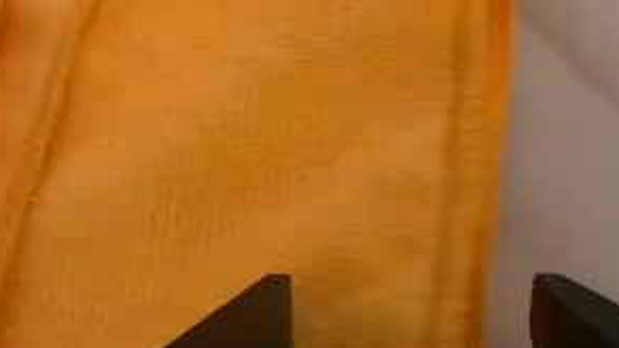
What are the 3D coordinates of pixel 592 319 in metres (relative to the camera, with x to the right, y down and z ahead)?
(0.037, 0.019, 0.086)

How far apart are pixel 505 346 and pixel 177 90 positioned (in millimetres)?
79

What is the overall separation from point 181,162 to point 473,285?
2.31 inches

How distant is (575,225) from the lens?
0.119 metres

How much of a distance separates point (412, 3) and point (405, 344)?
6.6cm

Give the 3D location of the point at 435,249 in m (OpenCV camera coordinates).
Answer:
(0.022, 0.013, 0.119)

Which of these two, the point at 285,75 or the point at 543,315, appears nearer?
the point at 543,315

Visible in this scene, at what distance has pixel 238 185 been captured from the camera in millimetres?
129

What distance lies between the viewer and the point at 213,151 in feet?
0.432

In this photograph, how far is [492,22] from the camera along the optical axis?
134 millimetres

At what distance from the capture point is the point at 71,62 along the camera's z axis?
0.143 meters

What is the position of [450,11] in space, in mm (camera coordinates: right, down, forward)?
(28, -32, 134)

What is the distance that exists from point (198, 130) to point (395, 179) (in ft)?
0.128

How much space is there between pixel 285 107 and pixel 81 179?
0.041 metres

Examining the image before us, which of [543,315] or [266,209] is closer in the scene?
[543,315]

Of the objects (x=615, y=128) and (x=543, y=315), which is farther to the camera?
(x=615, y=128)

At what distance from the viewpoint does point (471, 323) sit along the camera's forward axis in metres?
0.115

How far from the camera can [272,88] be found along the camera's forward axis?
0.440 feet

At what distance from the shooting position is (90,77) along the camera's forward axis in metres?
0.142

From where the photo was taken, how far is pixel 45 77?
14.2 cm

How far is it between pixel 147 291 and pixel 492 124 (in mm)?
70
